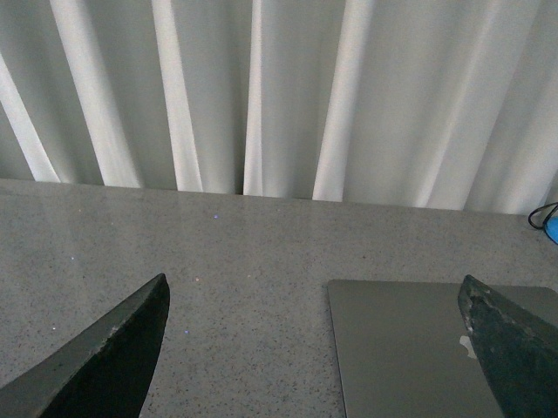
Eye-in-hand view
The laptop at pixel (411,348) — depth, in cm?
37.8 cm
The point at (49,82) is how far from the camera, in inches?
23.5 in
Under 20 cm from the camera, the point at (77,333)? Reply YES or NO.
NO
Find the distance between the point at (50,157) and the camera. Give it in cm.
64.3 cm
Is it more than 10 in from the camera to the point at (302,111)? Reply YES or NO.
YES
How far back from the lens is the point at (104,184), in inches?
27.3 in
